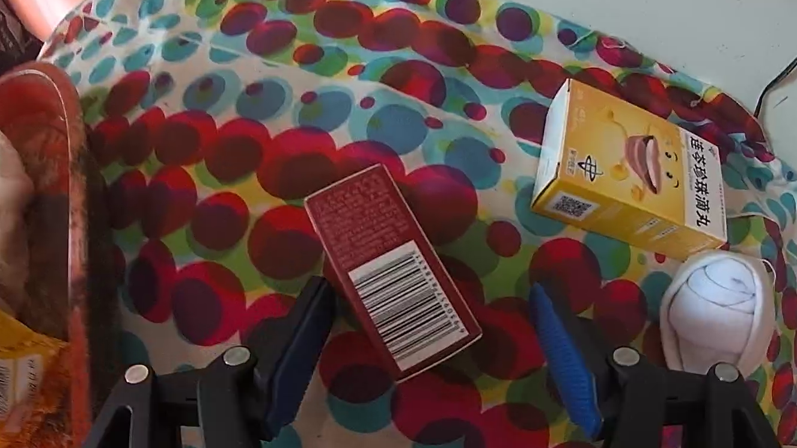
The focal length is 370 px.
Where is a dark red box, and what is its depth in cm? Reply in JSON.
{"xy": [412, 311], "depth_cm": 9.8}
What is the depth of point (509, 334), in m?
0.122
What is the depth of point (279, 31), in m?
0.181
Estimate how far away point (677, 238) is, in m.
0.126
